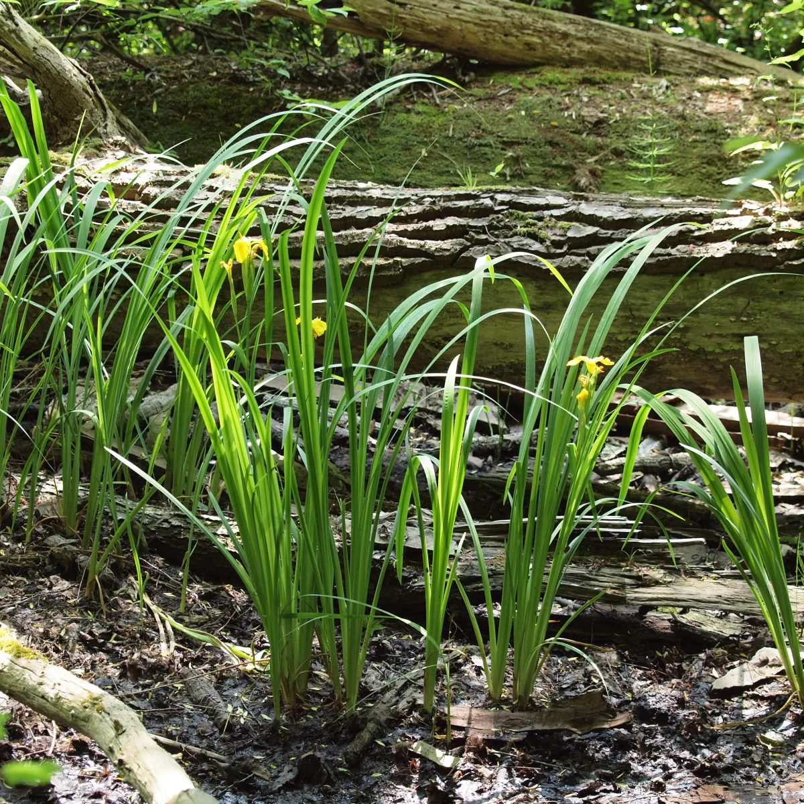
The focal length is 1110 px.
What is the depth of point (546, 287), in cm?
306.6
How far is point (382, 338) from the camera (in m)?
2.022
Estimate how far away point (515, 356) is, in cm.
319.9
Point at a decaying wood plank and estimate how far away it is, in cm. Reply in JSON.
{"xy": [543, 719], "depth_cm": 210.8}
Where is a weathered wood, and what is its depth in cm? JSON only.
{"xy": [411, 591], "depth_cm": 239.3}
